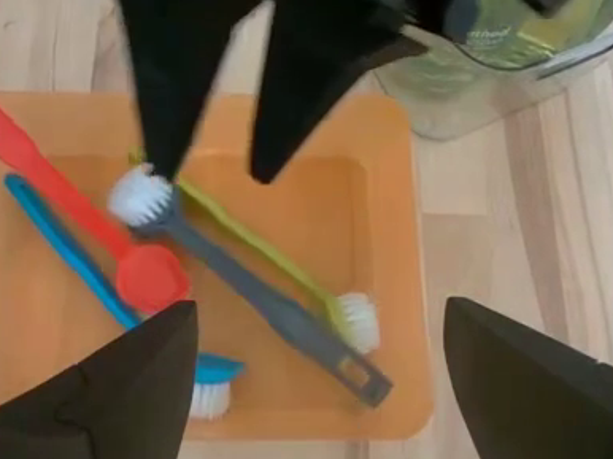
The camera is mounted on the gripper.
### Looking at the image, is the blue brush located at (x=91, y=285) situated on the gripper's left or right?
Left

### The yellow-green brush located at (x=331, y=308) sits on which side of the fingers, left or right?
Right

### Fingertips: closer than 100 mm to the dark grey brush located at (x=250, y=285)?
No

### For this frame, decide whether the end effector is aligned with the orange tray located at (x=385, y=261) to within 50 mm.
No

### Which way should I jog the tool to line it up with the red brush located at (x=27, y=148), left or right?
Left

